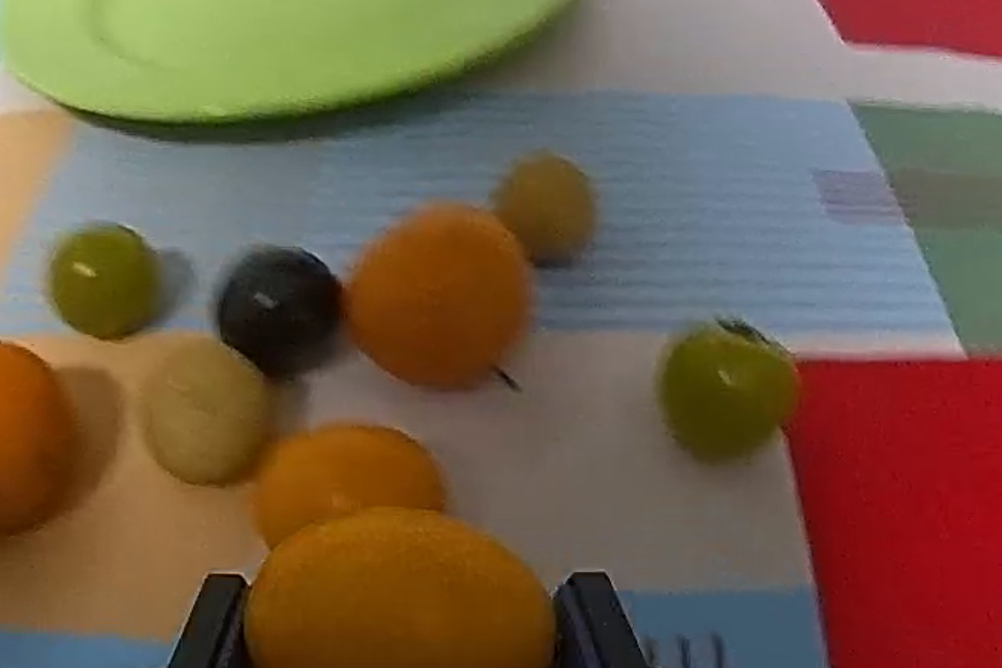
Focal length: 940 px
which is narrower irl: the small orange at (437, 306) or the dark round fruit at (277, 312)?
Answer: the dark round fruit
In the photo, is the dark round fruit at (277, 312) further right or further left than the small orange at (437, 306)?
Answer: left
